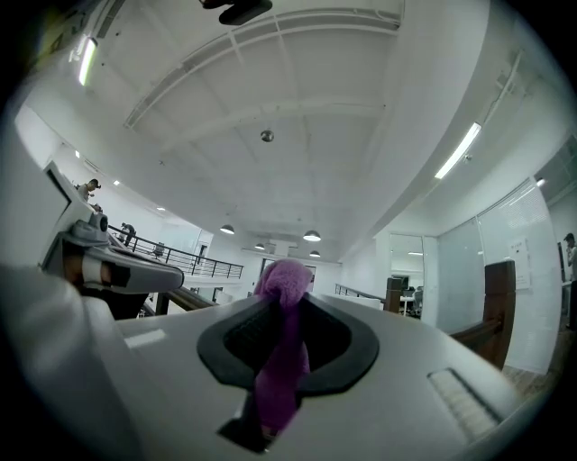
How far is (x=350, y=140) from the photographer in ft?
7.15

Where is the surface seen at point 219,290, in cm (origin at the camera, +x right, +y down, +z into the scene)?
(-456.9, 394.6, 726.7)

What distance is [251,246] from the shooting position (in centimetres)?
772.1

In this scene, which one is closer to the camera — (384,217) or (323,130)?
(384,217)

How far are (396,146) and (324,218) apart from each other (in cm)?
374.0

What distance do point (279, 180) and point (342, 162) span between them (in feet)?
5.62

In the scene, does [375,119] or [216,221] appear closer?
[375,119]

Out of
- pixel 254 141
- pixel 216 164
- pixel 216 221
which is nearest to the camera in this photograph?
pixel 254 141

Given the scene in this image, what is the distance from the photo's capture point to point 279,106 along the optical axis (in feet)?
5.76

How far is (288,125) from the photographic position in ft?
6.97

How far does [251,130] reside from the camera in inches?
89.21

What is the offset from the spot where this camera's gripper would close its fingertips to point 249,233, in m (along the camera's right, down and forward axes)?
(-2.564, 0.353, 7.499)

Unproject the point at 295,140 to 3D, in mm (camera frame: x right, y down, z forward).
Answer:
(34, -1720, 2401)

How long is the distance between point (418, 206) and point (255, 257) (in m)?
7.69

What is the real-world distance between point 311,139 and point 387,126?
1366mm

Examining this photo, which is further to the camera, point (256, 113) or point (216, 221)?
point (216, 221)

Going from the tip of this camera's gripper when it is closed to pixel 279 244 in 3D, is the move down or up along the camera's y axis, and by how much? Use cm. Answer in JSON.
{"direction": "down", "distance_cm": 78.0}

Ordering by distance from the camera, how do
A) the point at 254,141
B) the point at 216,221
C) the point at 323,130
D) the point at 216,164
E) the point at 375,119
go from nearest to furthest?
the point at 375,119 < the point at 323,130 < the point at 254,141 < the point at 216,164 < the point at 216,221

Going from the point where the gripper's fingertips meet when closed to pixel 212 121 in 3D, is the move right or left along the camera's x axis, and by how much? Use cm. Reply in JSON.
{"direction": "left", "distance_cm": 160.0}

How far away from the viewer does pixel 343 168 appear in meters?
2.85

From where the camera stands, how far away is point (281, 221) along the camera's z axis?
5731 mm

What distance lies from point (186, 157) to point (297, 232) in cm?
528.2

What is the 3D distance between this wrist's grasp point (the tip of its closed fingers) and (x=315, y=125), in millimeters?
2708

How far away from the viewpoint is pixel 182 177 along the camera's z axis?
133.38 inches

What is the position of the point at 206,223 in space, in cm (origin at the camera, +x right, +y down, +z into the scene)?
(-346.5, -11.8, 485.4)

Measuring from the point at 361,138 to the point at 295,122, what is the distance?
1.23m

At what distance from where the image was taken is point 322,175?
3159mm
